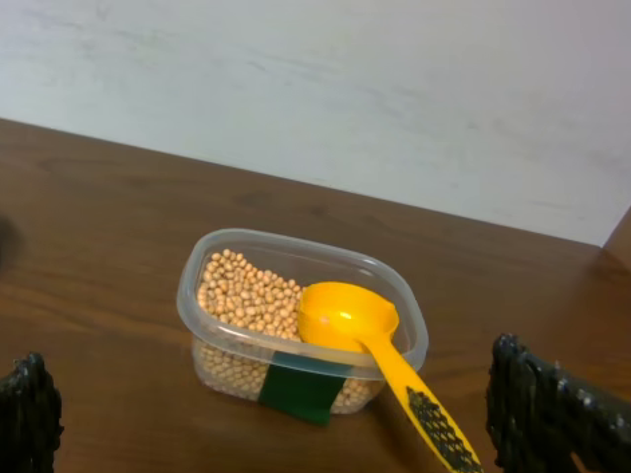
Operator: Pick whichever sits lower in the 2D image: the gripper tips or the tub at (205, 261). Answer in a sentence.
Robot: The gripper tips are lower in the 2D image.
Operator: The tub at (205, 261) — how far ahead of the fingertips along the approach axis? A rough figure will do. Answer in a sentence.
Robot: For the fingertips to be even with the tub at (205, 261), the arm must advance 19 cm.
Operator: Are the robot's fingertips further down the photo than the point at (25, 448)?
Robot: No.
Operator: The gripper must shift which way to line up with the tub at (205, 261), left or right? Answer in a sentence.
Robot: To center on the tub at (205, 261), the arm must translate left.
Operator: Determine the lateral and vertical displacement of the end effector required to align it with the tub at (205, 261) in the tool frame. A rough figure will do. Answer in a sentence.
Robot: The alignment correction needed for the tub at (205, 261) in gripper coordinates is 4 cm left and 7 cm down.
